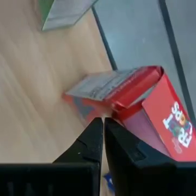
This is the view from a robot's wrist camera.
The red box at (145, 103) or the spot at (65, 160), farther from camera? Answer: My answer is the red box at (145, 103).
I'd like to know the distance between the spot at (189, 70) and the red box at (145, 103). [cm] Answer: Approximately 177.0 cm.
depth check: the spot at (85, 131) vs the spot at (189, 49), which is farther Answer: The spot at (189, 49), it's more distant.
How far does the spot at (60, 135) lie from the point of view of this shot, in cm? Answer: 20.7 cm, roughly.
